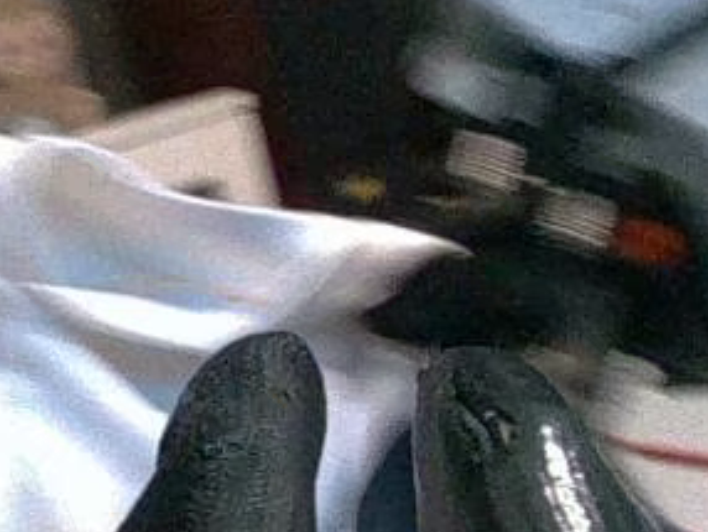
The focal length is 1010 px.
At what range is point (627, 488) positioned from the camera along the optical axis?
0.244 ft

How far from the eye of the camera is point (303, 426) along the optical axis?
0.258 ft

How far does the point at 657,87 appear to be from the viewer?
16.9cm

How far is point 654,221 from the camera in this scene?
18.5cm
